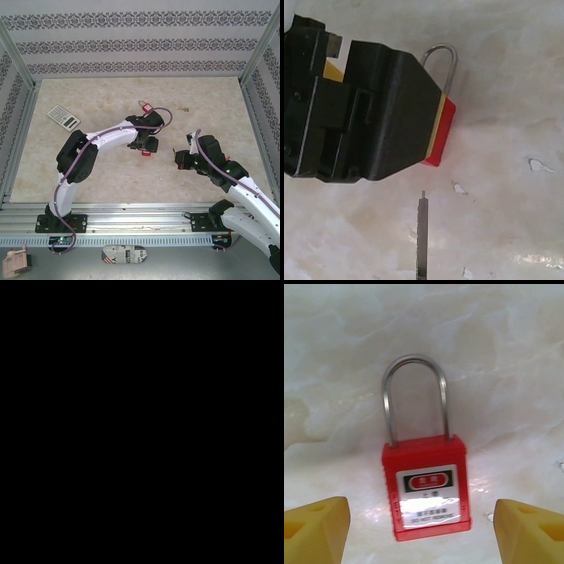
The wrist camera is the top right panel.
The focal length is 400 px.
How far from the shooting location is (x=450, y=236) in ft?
0.828

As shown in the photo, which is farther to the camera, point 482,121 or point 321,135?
point 482,121

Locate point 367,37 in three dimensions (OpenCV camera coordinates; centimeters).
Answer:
(-4.8, -8.5, 34.5)

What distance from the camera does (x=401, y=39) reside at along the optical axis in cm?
32.6

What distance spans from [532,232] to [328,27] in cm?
26.1

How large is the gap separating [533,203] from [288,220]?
204mm

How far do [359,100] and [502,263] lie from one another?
5.11 inches

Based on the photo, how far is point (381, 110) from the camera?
17.8cm

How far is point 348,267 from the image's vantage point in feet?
0.929

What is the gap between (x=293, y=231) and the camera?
1.053 feet

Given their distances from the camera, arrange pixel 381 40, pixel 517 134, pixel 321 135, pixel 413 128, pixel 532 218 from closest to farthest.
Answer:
pixel 321 135 → pixel 413 128 → pixel 532 218 → pixel 517 134 → pixel 381 40

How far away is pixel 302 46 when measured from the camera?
16.3 cm

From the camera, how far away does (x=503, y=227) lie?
0.780 ft

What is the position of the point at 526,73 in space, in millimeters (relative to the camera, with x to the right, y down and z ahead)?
(66, -42, 263)

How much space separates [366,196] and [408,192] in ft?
0.120

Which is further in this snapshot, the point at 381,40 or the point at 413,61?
the point at 381,40

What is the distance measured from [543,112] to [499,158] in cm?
3.9

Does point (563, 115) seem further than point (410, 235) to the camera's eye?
No

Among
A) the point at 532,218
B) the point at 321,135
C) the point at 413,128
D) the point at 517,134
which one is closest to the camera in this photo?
the point at 321,135

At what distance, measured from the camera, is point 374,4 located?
13.91 inches

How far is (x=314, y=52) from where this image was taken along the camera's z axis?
0.517ft

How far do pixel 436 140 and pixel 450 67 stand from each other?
0.195ft

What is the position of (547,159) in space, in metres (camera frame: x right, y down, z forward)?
(0.073, 0.012, 0.239)
